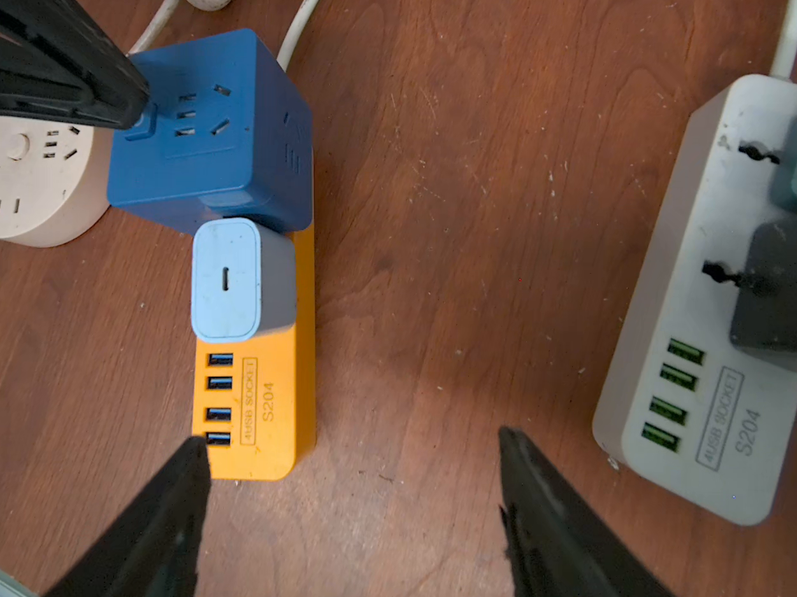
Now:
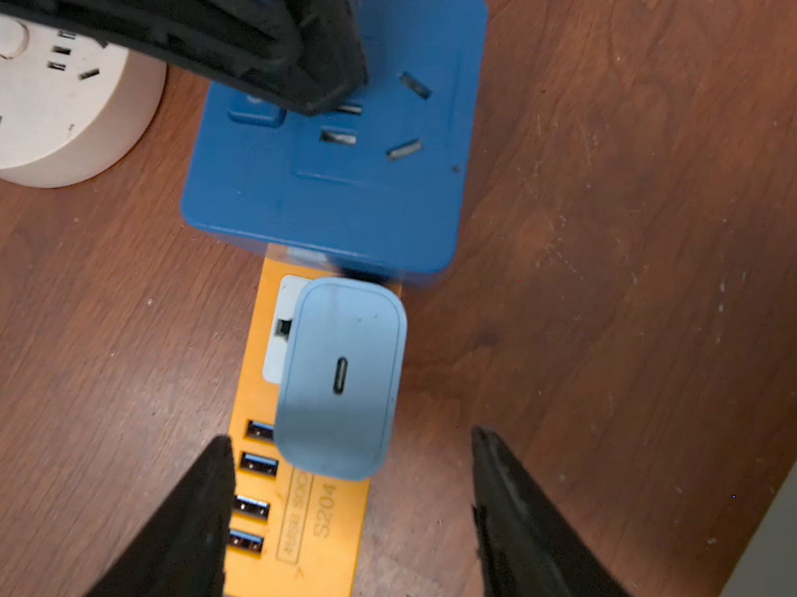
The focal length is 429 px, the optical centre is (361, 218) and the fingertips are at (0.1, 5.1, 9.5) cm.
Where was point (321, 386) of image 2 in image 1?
[215, 288]
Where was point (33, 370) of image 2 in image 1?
[70, 375]
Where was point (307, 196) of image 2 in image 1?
[172, 172]
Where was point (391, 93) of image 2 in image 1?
[209, 98]
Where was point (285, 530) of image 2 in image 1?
[244, 423]
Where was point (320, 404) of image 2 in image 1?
[216, 299]
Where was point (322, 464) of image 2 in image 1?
[223, 335]
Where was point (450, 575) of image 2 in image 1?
[389, 448]
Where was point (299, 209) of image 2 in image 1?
[169, 176]
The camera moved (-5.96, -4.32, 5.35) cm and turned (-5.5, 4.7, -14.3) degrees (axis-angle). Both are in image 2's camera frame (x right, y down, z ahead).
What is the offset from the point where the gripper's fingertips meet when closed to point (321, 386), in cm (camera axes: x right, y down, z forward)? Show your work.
Match in image 1: (215, 288)
Lens distortion: small
With the camera's turn undone = (215, 288) rotated by (5.5, -4.7, 14.3) degrees = (168, 205)
Shift in y = 205 - 386 = -181 px
Pixels from centre = 205 - 218 = -13 px
Depth = (focal length · move down - pixels from centre · move ahead) / shift = (429 · (-4.32) - (-13) · 5.35) / (-181) = (-1853.28 - (-69.55)) / (-181) = -1783.73 / (-181) = 9.9 cm
Right of the camera ≈ -0.9 cm
Down from the camera ≈ 3.6 cm
Offset = (right, down, depth) - fingertips = (-0.9, 3.6, 9.9) - (0.1, 5.1, 9.5) = (-1.0, -1.5, 0.4) cm
Between the fingers? maybe
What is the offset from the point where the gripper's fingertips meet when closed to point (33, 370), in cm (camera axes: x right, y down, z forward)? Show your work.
Match in image 1: (70, 375)
Lens distortion: small
With the camera's turn undone = (70, 375) rotated by (5.5, -4.7, 14.3) degrees = (-4, 255)
Shift in y = 255 - 370 = -115 px
Pixels from centre = 255 - 218 = 37 px
Depth = (focal length · move down - pixels from centre · move ahead) / shift = (429 · (-4.32) - 37 · 5.35) / (-115) = (-1853.28 - 197.95) / (-115) = -2051.23 / (-115) = 17.8 cm
Right of the camera ≈ -13.6 cm
Down from the camera ≈ 5.9 cm
Offset = (right, down, depth) - fingertips = (-13.6, 5.9, 17.8) - (0.1, 5.1, 9.5) = (-13.7, 0.8, 8.3) cm
Between the fingers? no
